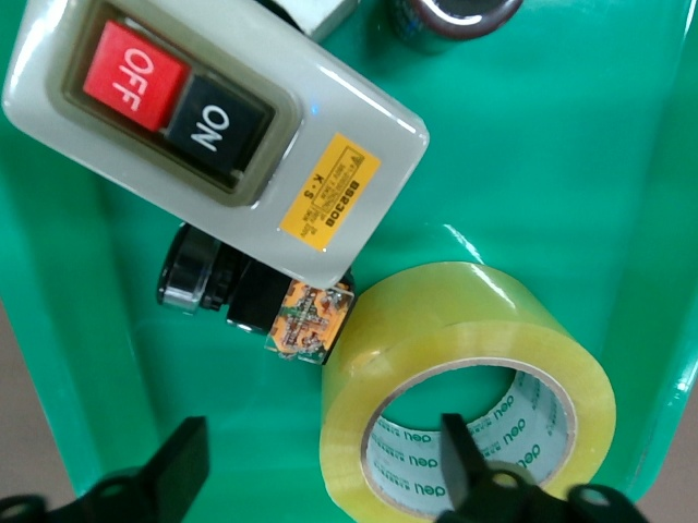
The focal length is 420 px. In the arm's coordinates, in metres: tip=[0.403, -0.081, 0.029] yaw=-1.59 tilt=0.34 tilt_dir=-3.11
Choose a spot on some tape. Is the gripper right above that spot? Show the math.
Tape: pixel (469, 393)
Where the gripper would land: (325, 425)
Offset right in the picture ≈ 0.068 m
Offset up in the picture ≈ -0.021 m (as if seen from straight overhead; perspective puts the point's pixel above the landing spot)
Picture right, in the arm's axes = (cos(yaw), sin(yaw)) = (cos(-1.59), sin(-1.59)) = (-0.019, -1.000)
Picture up, in the arm's axes = (-sin(yaw), cos(yaw)) = (1.000, -0.019)
Move = offset right × picture right + offset up × picture up = 0.068 × (-0.019, -1.000) + (-0.021) × (1.000, -0.019) = (-0.022, -0.068) m
Goal = tip + move = (0.403, -0.081) + (-0.022, -0.068) = (0.381, -0.149) m
Distance to move = √((-0.022)² + (-0.068)²) = 0.071 m
Lined up (within 0.02 m)? 0.071 ≥ 0.02, so no
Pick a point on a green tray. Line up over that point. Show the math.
Green tray: pixel (567, 143)
Where the gripper would land: (325, 425)
Offset right in the picture ≈ 0.095 m
Offset up in the picture ≈ 0.099 m
Picture right, in the arm's axes = (cos(yaw), sin(yaw)) = (cos(-1.59), sin(-1.59)) = (-0.019, -1.000)
Picture up, in the arm's axes = (-sin(yaw), cos(yaw)) = (1.000, -0.019)
Move = offset right × picture right + offset up × picture up = 0.095 × (-0.019, -1.000) + 0.099 × (1.000, -0.019) = (0.097, -0.097) m
Goal = tip + move = (0.403, -0.081) + (0.097, -0.097) = (0.500, -0.178) m
Distance to move = √(0.097² + (-0.097)²) = 0.137 m
Lined up to begin with (within 0.02 m)? 0.137 ≥ 0.02, so no
